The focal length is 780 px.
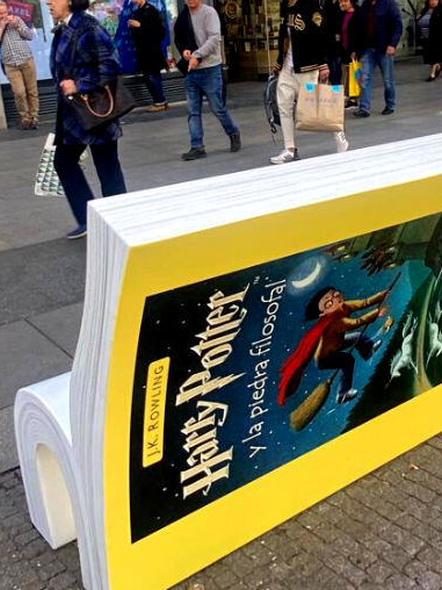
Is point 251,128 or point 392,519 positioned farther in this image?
point 251,128

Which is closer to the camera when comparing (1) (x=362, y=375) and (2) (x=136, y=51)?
(1) (x=362, y=375)

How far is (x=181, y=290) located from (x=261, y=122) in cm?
960

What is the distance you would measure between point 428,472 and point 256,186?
143 cm

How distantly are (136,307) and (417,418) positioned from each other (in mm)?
1580

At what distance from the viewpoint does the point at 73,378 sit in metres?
2.15

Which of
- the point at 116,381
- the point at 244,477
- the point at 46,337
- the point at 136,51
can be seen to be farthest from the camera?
the point at 136,51

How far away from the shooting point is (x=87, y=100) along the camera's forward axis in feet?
17.4

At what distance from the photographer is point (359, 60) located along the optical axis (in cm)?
1089

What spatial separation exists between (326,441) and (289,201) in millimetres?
1045

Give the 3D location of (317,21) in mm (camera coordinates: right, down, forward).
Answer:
(889, -2525, 6931)

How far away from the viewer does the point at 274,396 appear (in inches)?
96.0

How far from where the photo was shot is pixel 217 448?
2.37 meters

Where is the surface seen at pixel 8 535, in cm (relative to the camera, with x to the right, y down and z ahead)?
(-71, 80, 277)

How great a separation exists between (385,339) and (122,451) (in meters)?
1.05

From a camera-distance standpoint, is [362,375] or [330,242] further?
[362,375]

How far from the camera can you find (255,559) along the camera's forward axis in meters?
2.56

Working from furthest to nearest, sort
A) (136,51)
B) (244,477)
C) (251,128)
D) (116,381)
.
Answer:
1. (136,51)
2. (251,128)
3. (244,477)
4. (116,381)

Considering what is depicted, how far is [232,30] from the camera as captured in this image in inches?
645

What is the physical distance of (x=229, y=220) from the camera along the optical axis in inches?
72.1

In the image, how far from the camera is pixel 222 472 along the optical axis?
95.2 inches

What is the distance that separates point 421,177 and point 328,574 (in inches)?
48.6

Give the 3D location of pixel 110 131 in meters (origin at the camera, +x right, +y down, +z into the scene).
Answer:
(-0.79, -1.17, 5.50)
